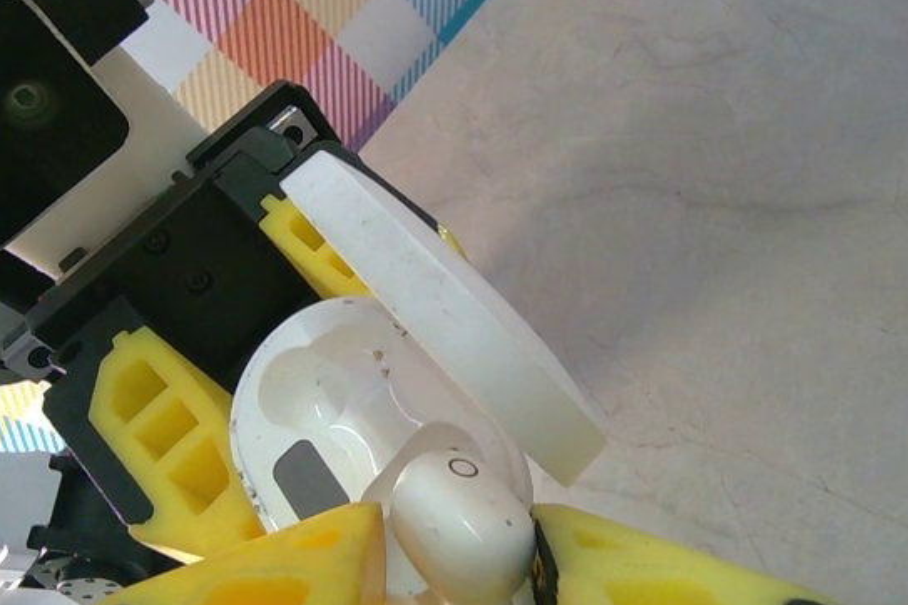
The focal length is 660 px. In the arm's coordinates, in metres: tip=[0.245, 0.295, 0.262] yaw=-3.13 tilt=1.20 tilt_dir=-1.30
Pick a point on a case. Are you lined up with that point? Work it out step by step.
Case: pixel (311, 388)
Where the gripper would land if lowered straight down: (455, 537)
Gap right in the image ≈ -0.022 m
Gap up in the image ≈ 0.025 m
Image right, in the arm's axes = (cos(yaw), sin(yaw)) = (cos(-3.13), sin(-3.13)) = (-1.000, -0.012)
Image up, in the arm's axes = (-sin(yaw), cos(yaw)) = (0.012, -1.000)
Move = gap right × image right + gap up × image up = -0.022 × (-1.000, -0.012) + 0.025 × (0.012, -1.000) = (0.022, -0.025) m
New position = tip + move = (0.245, 0.295) + (0.022, -0.025) = (0.267, 0.270) m
Distance to move = √(0.022² + (-0.025)²) = 0.033 m
Lined up (within 0.02 m)? 0.033 ≥ 0.02, so no
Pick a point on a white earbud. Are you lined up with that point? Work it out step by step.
White earbud: pixel (462, 513)
Where the gripper would land if lowered straight down: (455, 537)
Gap right in the image ≈ 0.010 m
Gap up in the image ≈ -0.002 m
Image right, in the arm's axes = (cos(yaw), sin(yaw)) = (cos(-3.13), sin(-3.13)) = (-1.000, -0.012)
Image up, in the arm's axes = (-sin(yaw), cos(yaw)) = (0.012, -1.000)
Move = gap right × image right + gap up × image up = 0.010 × (-1.000, -0.012) + (-0.002) × (0.012, -1.000) = (-0.010, 0.002) m
New position = tip + move = (0.245, 0.295) + (-0.010, 0.002) = (0.235, 0.297) m
Distance to move = √((-0.010)² + 0.002²) = 0.010 m
Lined up (within 0.02 m)? 0.010 < 0.02, so yes
